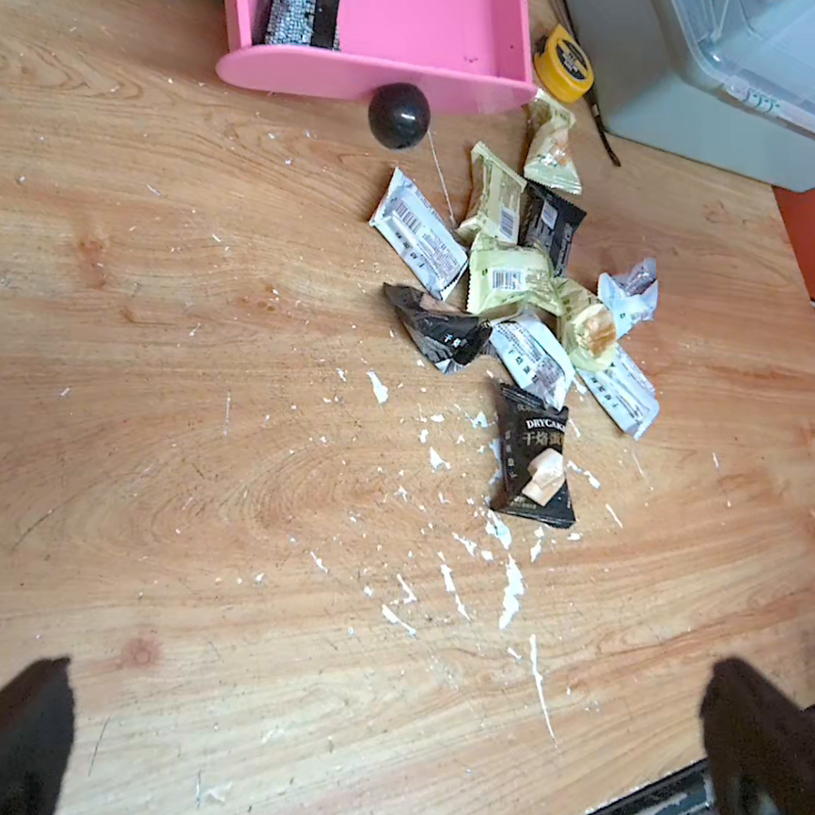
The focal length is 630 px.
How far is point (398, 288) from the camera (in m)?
0.393
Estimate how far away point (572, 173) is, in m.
0.518
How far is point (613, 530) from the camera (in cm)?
43.5
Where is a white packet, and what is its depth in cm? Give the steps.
Position in the image: (404, 216)
Edges: (385, 195), (457, 280)
Span in pixels = √((457 − 385)² + (280 − 195)²) = 111 px
Physical span ≈ 6.9 cm
Depth = focal length × physical span / span in pixels = 630 × 6.9 / 111 = 39.2 cm
